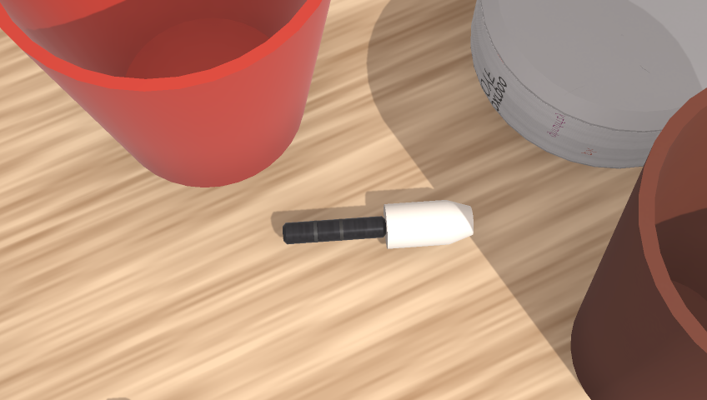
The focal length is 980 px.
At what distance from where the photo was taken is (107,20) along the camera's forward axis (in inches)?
11.39

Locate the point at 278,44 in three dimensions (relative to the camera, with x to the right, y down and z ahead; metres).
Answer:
(-0.016, -0.034, 0.215)

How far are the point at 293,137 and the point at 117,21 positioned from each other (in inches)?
2.47

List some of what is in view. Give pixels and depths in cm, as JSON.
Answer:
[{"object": "plug", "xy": [393, 226], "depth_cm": 28.1}]

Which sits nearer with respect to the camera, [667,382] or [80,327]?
[667,382]

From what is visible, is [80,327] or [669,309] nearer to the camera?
[669,309]

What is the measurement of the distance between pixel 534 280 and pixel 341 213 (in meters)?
0.061

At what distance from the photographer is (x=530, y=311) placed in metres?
0.285

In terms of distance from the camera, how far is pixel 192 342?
281 mm

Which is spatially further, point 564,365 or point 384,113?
point 384,113

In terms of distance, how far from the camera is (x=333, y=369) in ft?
0.915

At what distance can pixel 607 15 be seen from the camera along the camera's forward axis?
0.280 meters

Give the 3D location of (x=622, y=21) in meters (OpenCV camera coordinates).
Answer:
(0.076, -0.051, 0.279)

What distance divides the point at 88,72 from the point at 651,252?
12.2 cm

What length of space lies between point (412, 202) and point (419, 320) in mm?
34

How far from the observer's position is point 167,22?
0.311 meters

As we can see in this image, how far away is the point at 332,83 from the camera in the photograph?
0.311m

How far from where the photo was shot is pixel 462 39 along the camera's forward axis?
1.040ft
